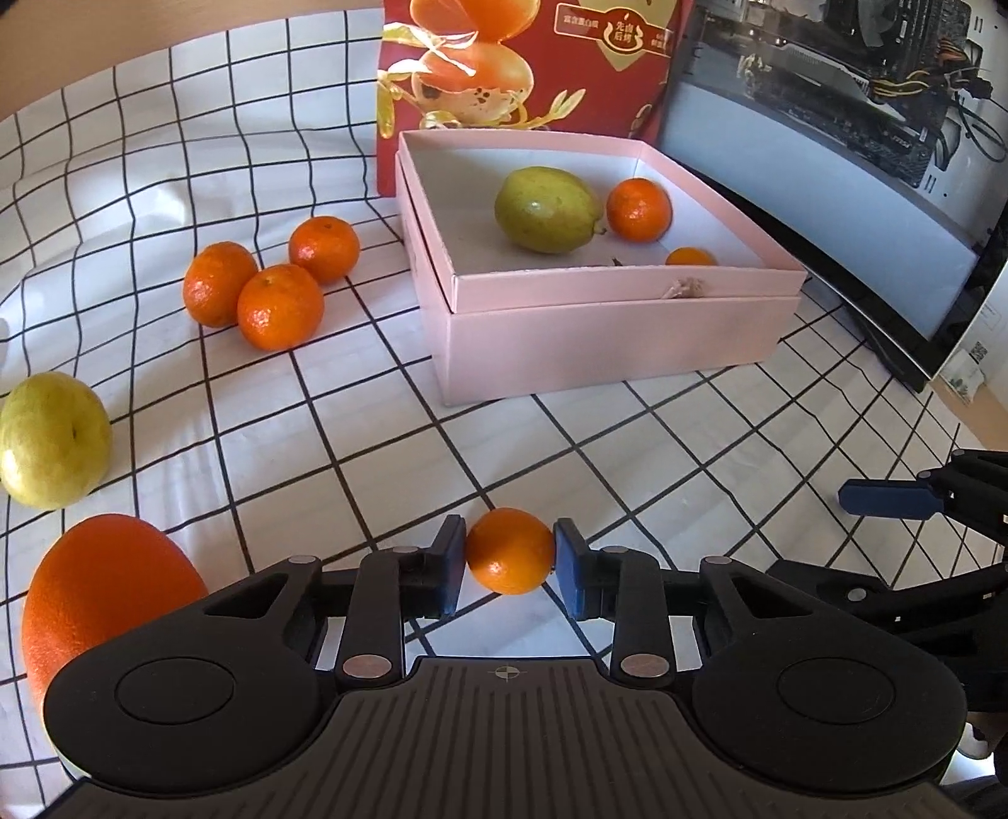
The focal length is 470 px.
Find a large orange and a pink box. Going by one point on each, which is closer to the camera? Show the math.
Large orange: pixel (509, 547), depth ≈ 13.3 cm
Pink box: pixel (512, 322), depth ≈ 18.5 cm
Comparison: 13.3 < 18.5
Answer: large orange
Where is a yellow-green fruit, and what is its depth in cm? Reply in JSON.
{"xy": [547, 211], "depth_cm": 27.0}
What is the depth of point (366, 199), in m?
0.343
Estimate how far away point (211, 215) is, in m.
0.258
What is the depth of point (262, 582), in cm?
7.9
